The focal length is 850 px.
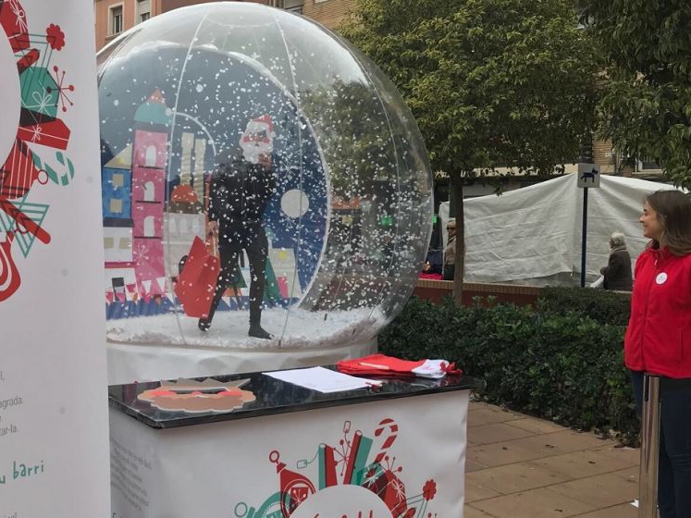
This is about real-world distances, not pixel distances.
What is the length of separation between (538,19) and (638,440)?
558 cm

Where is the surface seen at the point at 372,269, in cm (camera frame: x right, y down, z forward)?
(17, 7, 545)

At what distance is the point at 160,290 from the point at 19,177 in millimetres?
3288

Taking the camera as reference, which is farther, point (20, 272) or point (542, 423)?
point (542, 423)

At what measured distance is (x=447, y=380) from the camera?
11.7ft

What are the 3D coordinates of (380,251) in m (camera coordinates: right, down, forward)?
(0.22, -0.05, 5.42)

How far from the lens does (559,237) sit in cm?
1338

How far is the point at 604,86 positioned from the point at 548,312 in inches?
92.5

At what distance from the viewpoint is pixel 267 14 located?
5.57 m

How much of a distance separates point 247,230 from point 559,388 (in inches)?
130

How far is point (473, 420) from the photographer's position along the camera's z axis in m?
7.05

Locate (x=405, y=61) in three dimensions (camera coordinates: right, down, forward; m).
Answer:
(0.73, -2.39, 10.35)

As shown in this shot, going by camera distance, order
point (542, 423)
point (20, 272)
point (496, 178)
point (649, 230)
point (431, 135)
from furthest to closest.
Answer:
point (496, 178) > point (431, 135) > point (542, 423) > point (649, 230) > point (20, 272)

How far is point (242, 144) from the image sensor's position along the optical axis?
4918mm

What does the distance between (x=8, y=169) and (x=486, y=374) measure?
6.41 m

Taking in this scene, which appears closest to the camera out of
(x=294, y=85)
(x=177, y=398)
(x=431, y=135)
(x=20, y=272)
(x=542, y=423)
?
(x=20, y=272)

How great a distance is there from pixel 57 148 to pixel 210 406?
4.29 feet

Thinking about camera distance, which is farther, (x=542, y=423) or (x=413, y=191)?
(x=542, y=423)

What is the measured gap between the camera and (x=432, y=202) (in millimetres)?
6123

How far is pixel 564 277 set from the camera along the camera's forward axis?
44.7ft

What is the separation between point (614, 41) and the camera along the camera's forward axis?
7.98 metres

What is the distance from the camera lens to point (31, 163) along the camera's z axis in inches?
72.8

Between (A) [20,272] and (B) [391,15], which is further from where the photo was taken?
(B) [391,15]
